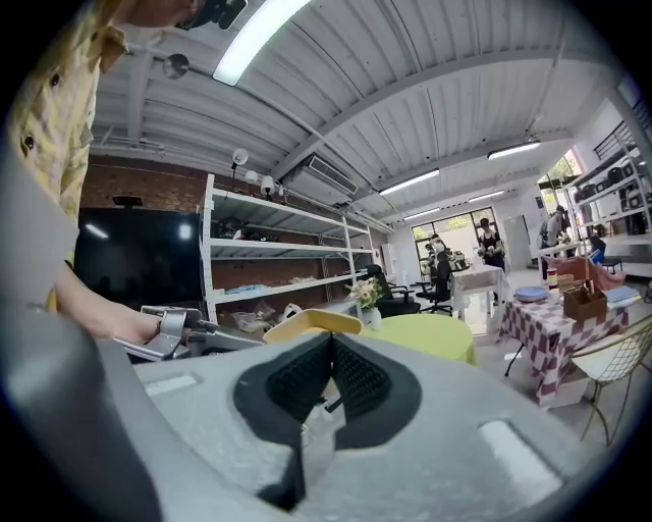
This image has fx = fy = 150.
**Length of the straight line joining the spot at x=380, y=240 and the table at x=428, y=335? Reply in plain English.**
About 20.4 ft apart.

**Length of the straight line joining the spot at x=416, y=264 and the spot at x=312, y=297? Reply in plain English.**
About 17.6 ft apart.

**Length of the straight line joining the spot at x=361, y=195 and the spot at x=195, y=298? Reply in plain English.**
About 12.5 ft apart.

**Length of the straight line joining the spot at x=245, y=318 and the spot at x=308, y=116? Reply in plain English.**
About 7.9 ft apart.

**In terms of distance from the camera, does the spot at x=361, y=195 exceed the table at x=428, y=335?**
yes

**Would the spot at x=308, y=116 be farther from the viewpoint than the spot at x=416, y=264?**
no

**Check which of the spot at x=195, y=298 and the spot at x=312, y=297 is farther from the camera. Reply in plain English.**
The spot at x=312, y=297, I'd say.

**Which one is more distant from the lens: the spot at x=245, y=318 or the spot at x=380, y=240? Reply in plain English.**
The spot at x=380, y=240, it's more distant.

